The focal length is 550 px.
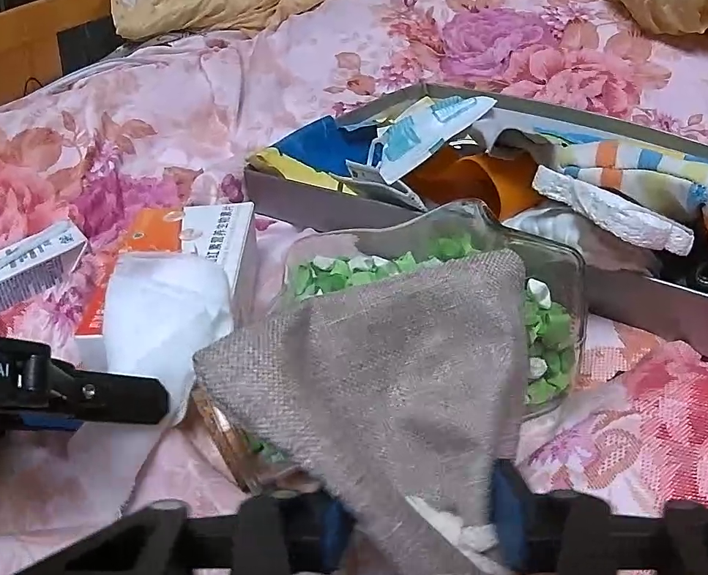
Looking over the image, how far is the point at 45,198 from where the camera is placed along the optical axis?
0.40 metres

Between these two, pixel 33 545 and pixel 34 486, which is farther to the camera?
pixel 34 486

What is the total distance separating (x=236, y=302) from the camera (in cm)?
26.7

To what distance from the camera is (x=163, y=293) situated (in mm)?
244

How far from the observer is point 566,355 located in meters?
0.22

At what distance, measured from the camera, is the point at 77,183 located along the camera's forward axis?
41.7 cm

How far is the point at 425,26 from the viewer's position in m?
0.62

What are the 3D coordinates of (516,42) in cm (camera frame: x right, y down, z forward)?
(17.6, -28.6, 55.8)

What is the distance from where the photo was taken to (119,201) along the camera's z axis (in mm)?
406

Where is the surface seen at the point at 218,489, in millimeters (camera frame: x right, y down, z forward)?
(-59, 83, 212)

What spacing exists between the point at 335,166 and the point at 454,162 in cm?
16.2

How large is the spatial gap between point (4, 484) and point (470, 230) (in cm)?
25.5

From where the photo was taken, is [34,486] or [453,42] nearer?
[34,486]

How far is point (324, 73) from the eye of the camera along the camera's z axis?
0.61m

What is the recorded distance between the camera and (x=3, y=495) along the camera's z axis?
0.19 metres

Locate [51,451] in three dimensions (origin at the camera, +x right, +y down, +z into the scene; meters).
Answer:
(-0.140, 0.070, 0.212)

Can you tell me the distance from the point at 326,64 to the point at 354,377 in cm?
56.4

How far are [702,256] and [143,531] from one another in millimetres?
268

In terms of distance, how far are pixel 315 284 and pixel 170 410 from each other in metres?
0.09

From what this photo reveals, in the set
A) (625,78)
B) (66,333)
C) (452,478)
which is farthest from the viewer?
(625,78)

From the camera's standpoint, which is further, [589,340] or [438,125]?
[438,125]

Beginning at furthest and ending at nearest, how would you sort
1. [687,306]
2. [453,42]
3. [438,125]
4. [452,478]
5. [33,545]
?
[453,42] → [438,125] → [687,306] → [33,545] → [452,478]

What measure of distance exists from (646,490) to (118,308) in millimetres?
238
